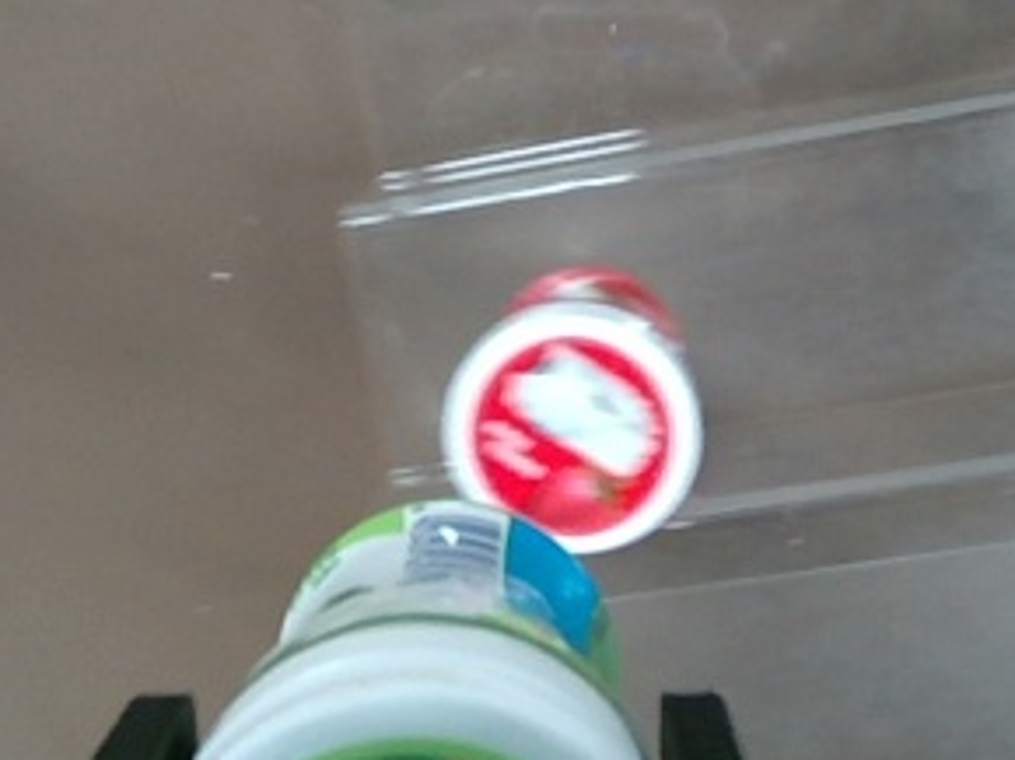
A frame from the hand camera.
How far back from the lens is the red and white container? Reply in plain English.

I'd say 29.3cm.

